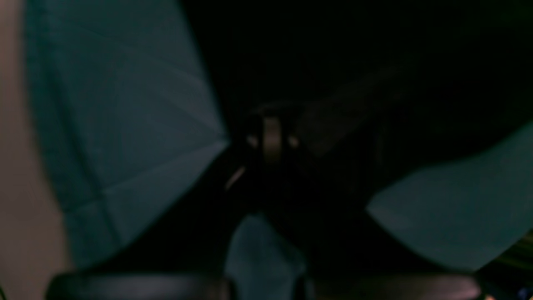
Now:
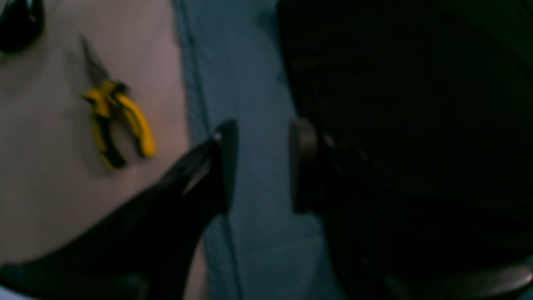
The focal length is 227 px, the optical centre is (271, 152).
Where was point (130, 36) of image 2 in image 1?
out of view
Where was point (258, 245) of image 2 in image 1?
[131, 169]
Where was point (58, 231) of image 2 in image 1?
out of view
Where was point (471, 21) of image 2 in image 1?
out of view
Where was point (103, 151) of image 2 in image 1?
out of view
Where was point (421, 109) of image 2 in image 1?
out of view
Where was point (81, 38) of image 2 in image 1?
out of view
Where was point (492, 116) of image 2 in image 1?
out of view
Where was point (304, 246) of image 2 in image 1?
[197, 159]
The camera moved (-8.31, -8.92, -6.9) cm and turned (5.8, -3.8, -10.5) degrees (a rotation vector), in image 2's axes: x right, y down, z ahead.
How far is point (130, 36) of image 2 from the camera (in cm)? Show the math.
Same point in image 1: out of view, so can't triangulate
Estimated depth ≈ 27.5 cm
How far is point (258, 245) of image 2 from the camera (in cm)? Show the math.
Same point in image 1: (131, 169)
Lens distortion: small
Corrected for the turn = (131, 169) rotated by (-5.8, 3.8, 10.5) degrees = (147, 167)
Parallax in x = 147 - 258 = -111 px
Pixels from centre = 147 - 271 = -124 px
Depth = (focal length * move right - pixels from centre * move ahead) / parallax = (227 * (-8.31) - (-124) * (-6.9)) / (-111) = (-1886.37 - 855.6) / (-111) = -2741.97 / (-111) = 24.7 cm
